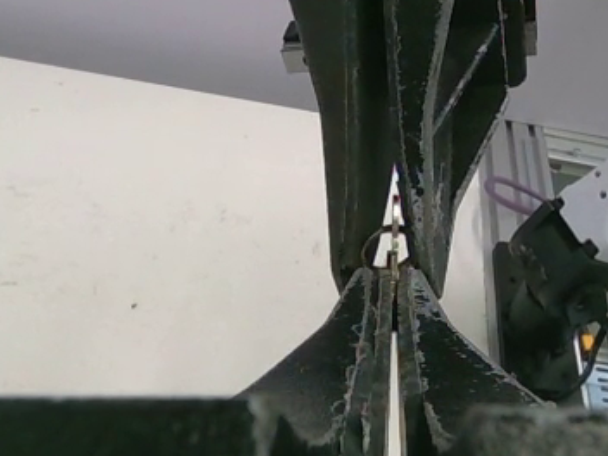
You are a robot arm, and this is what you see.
pixel (137,247) range from camera = 63.6 cm
pixel (256,363) depth estimate = 55.6 cm
pixel (116,346) depth estimate = 57.0 cm
farther from lens, pixel (365,223) or pixel (228,2) = pixel (228,2)
